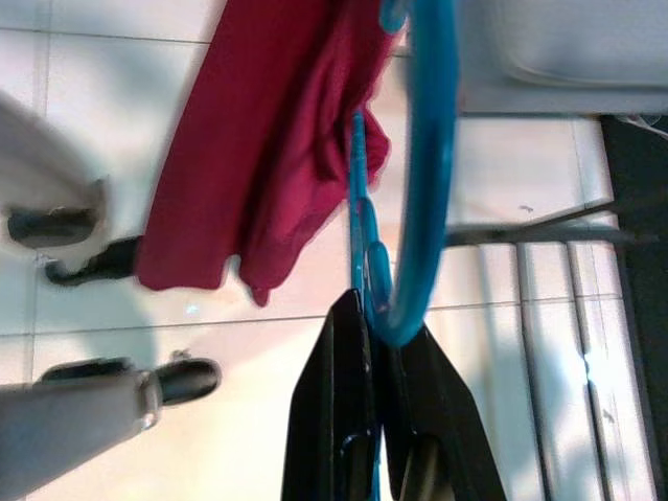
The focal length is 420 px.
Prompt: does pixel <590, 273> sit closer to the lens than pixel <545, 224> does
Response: no

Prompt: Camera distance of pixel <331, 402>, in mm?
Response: 70mm

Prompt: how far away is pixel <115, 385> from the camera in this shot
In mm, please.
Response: 404mm

